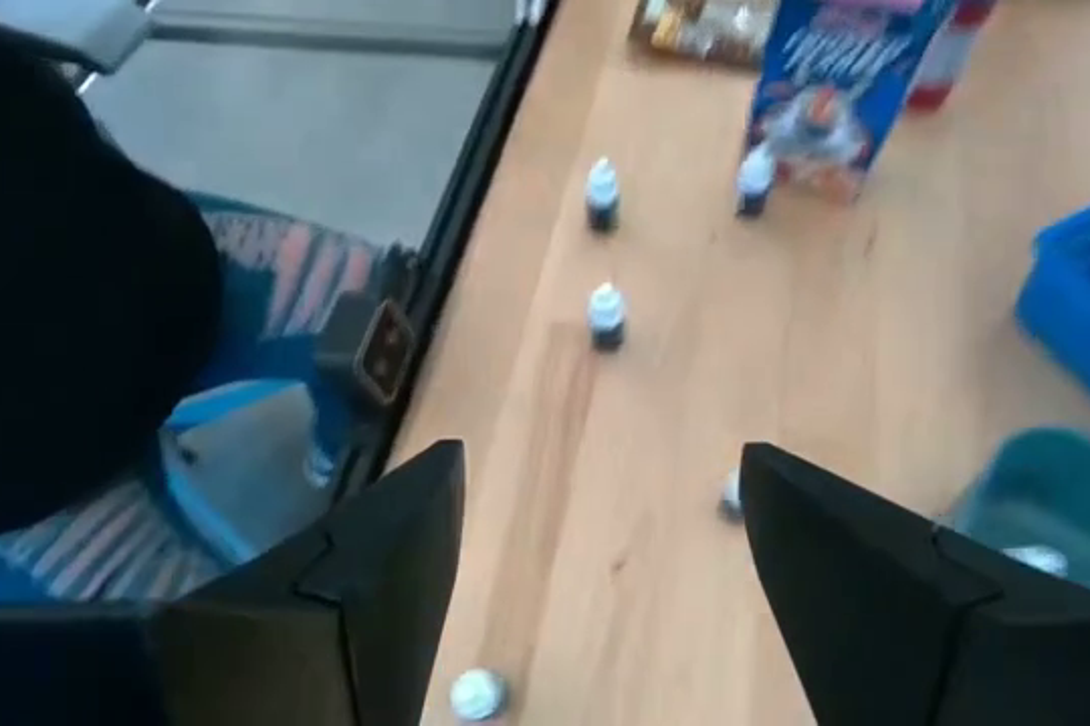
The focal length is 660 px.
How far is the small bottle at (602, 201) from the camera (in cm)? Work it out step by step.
True size ≈ 4.4 cm
Edges: (602, 158), (602, 230)
Size in pixels = 230 − 158 = 72 px
Depth = focal length × true size / size in pixels = 660 × 4.4 / 72 = 40.3 cm
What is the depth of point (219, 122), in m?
1.684
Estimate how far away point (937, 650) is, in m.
0.061
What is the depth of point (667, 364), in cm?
35.4
